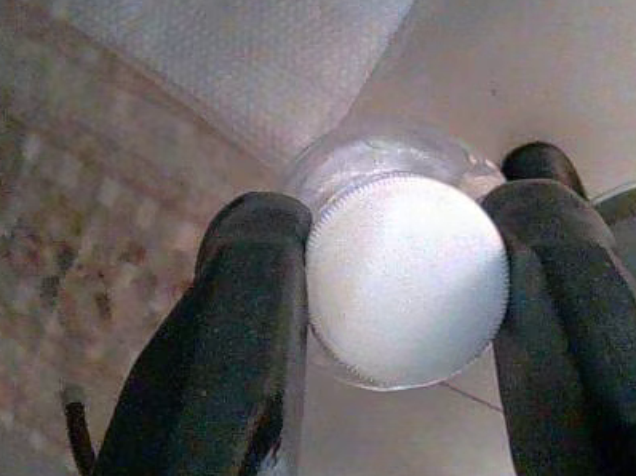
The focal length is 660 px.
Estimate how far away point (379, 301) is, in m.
0.088
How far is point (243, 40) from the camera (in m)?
0.643
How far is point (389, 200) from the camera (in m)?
0.090
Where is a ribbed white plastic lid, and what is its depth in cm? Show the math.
Location: (408, 277)
Opposite edges: (407, 174), (407, 385)
Apparent size = 385 − 174 = 211 px
Real size ≈ 2.9 cm
Distance from the camera = focal length × real size ÷ apparent size = 660 × 2.9 ÷ 211 = 9.1 cm
